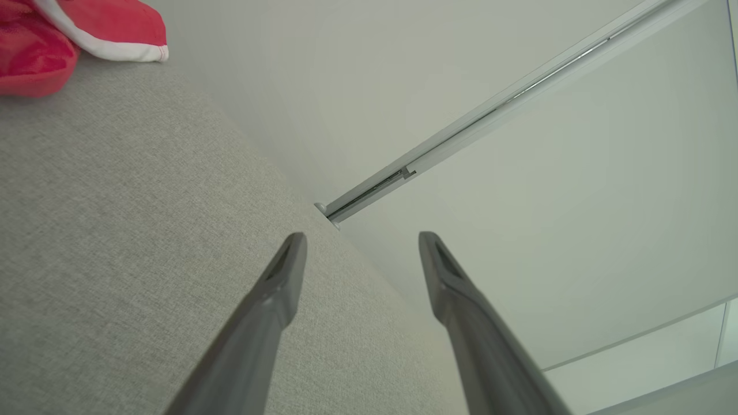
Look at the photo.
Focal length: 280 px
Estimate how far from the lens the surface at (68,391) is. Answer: Close to 0.119 m.
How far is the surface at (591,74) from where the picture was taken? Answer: It's roughly 0.616 m from the lens.
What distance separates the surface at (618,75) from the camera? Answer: 0.613 m.
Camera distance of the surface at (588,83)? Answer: Depth: 0.624 m.
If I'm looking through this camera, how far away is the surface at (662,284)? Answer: That's 0.934 m.
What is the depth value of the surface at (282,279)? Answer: Depth: 0.082 m.
